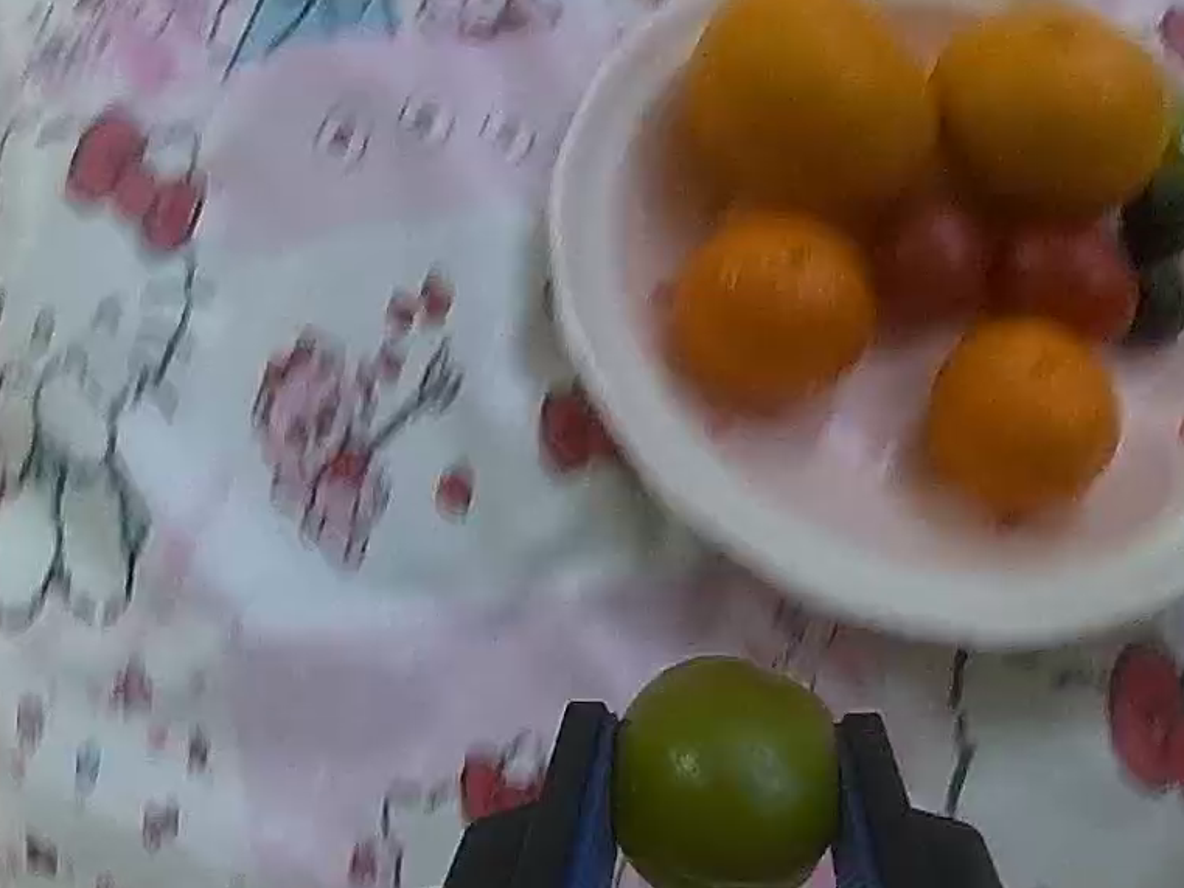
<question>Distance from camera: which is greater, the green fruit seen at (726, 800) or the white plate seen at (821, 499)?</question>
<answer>the white plate</answer>
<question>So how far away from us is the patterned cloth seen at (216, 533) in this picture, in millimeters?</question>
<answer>196 mm</answer>
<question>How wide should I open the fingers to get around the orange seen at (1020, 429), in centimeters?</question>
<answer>4.3 cm</answer>
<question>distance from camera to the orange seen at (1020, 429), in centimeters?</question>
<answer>20.0 cm</answer>
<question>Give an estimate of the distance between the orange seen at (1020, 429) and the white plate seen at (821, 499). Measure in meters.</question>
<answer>0.048 m</answer>
